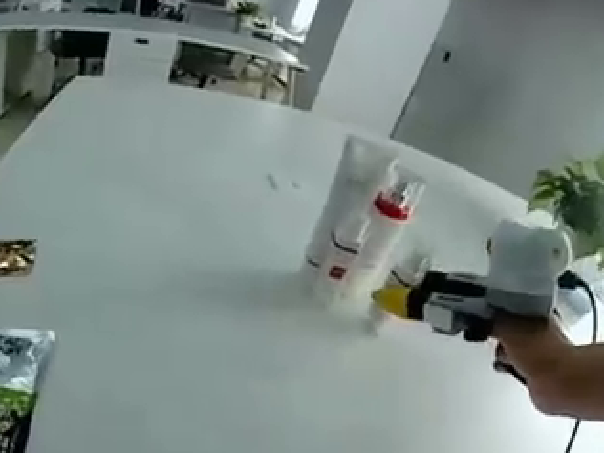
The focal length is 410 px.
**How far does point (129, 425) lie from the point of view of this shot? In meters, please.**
0.246 meters.

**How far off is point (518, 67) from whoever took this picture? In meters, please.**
2.613 meters.

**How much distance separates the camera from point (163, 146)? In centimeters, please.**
66.3 centimeters.

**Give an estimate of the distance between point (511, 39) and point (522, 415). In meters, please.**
3.185 meters.

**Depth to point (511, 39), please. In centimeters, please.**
266.3 centimeters.

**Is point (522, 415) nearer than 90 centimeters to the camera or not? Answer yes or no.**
Yes.

